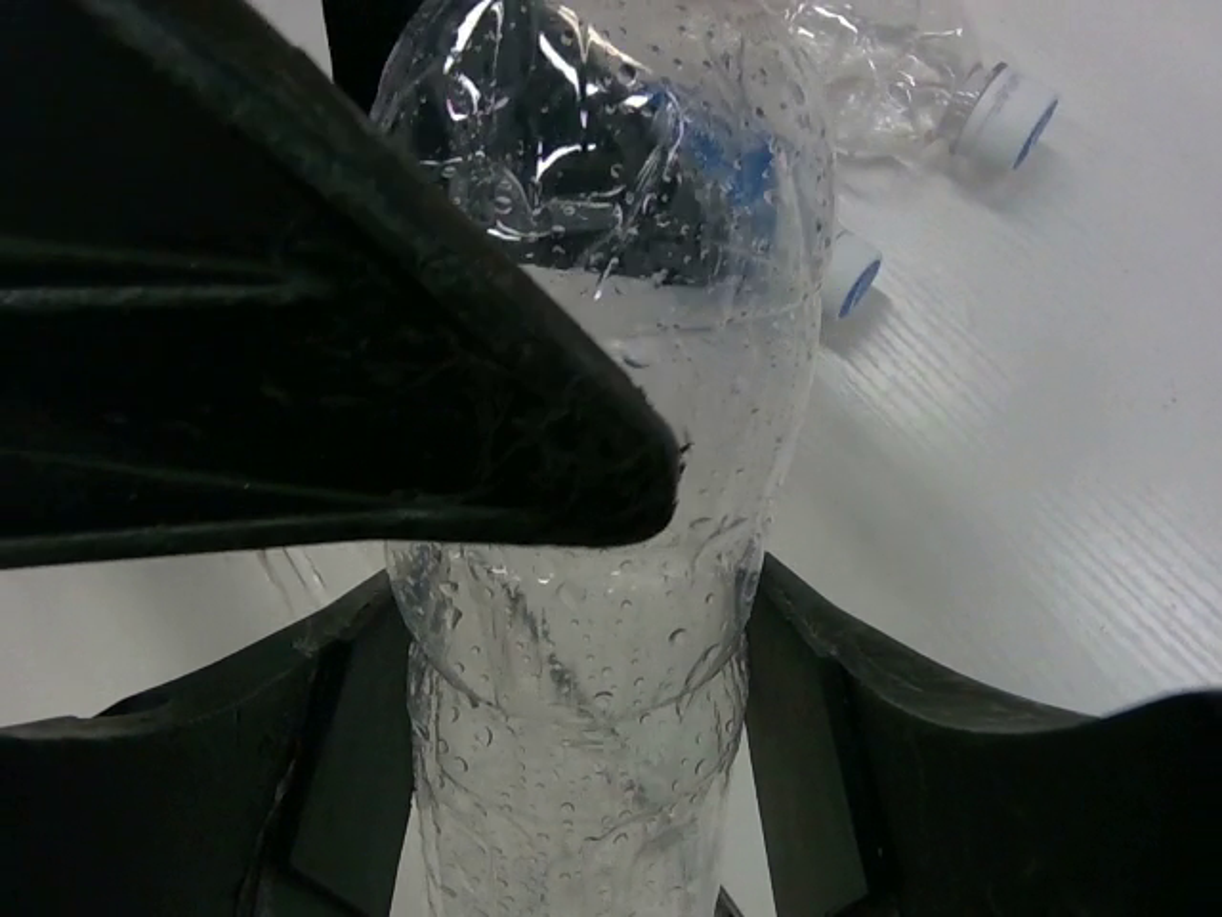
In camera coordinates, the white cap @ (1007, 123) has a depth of 25 centimetres.
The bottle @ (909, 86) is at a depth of 30 centimetres.
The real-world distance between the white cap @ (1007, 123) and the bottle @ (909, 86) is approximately 6 centimetres.
